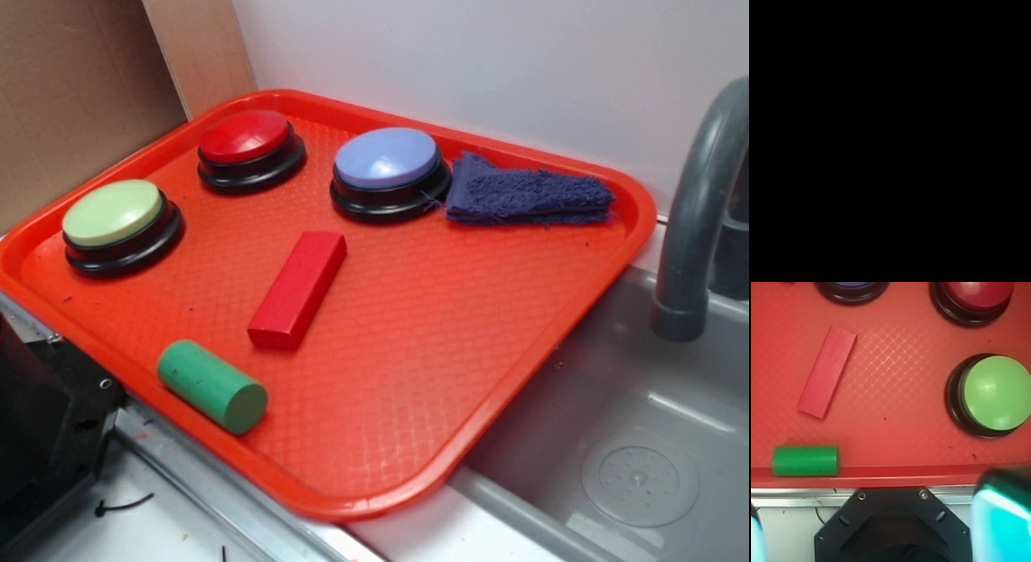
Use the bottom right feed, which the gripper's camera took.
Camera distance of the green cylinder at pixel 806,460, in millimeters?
258 mm.
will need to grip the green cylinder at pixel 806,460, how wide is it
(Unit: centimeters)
2.7 cm.
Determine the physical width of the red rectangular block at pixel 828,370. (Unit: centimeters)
2.9 cm.
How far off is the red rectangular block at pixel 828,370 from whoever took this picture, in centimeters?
27.8 cm.
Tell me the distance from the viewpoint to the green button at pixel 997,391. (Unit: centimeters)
25.7 cm.
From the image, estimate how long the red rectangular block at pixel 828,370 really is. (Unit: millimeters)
89 mm.
